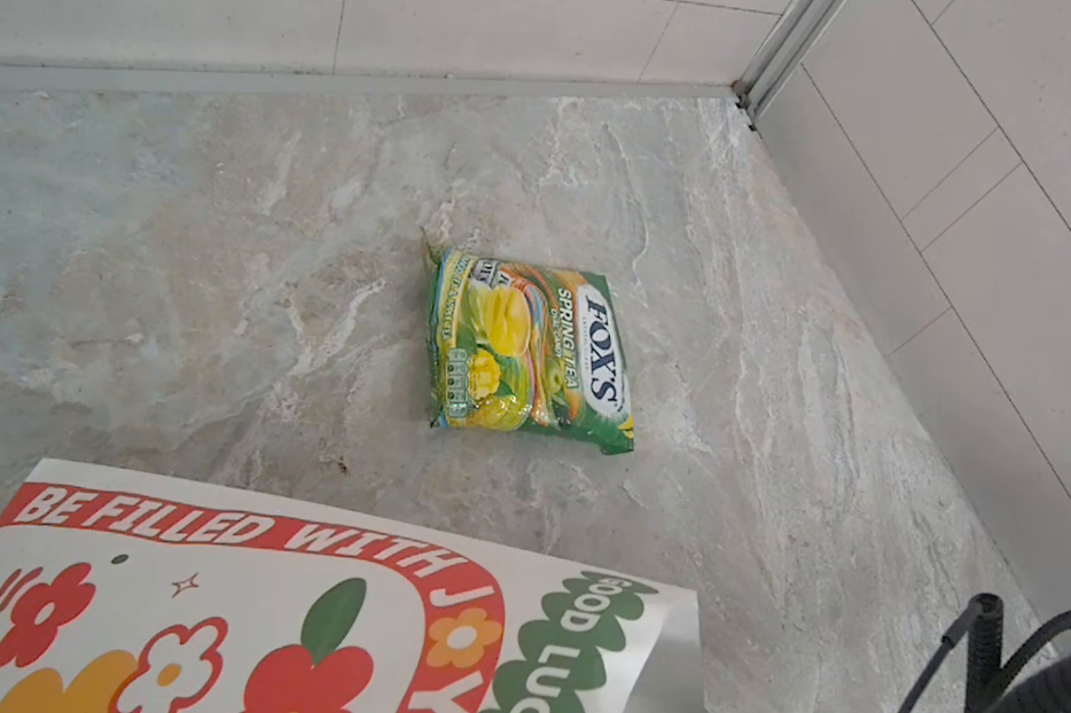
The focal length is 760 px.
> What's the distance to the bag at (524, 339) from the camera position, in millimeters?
around 503 mm
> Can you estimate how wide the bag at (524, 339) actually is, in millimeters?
around 138 mm
